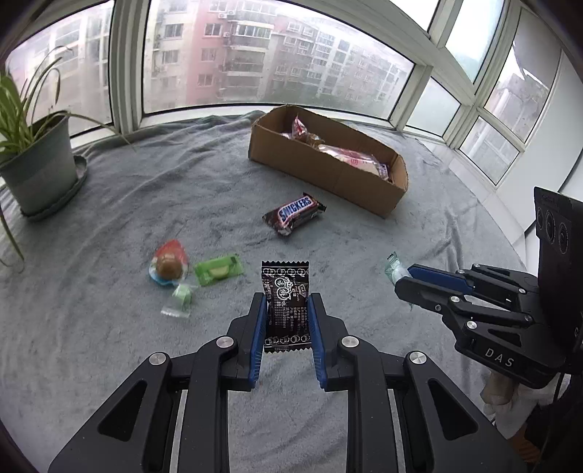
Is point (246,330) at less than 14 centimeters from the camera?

Yep.

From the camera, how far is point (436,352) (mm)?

204 millimeters.

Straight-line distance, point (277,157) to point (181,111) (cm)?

26.1 centimeters.

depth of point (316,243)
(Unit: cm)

26.4 centimeters.

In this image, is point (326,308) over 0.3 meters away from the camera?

Nope.

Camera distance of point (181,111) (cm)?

37.7 centimeters.

